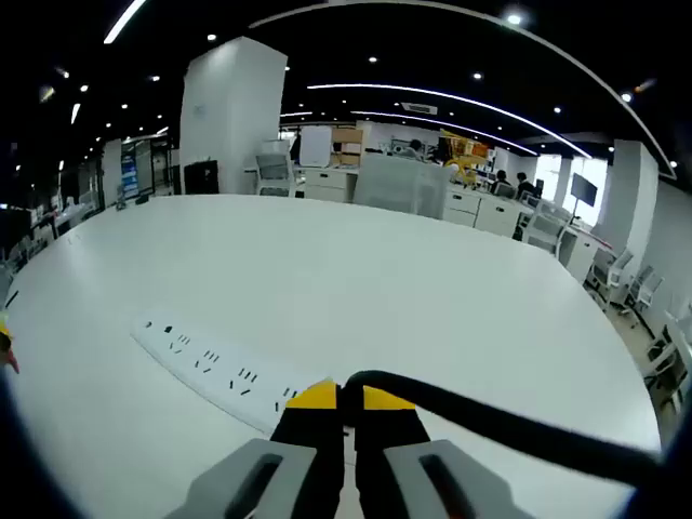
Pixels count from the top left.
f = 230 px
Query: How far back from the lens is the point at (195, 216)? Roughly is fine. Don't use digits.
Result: fifty-three centimetres
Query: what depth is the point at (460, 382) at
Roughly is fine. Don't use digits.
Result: seventeen centimetres
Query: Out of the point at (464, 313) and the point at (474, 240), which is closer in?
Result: the point at (464, 313)
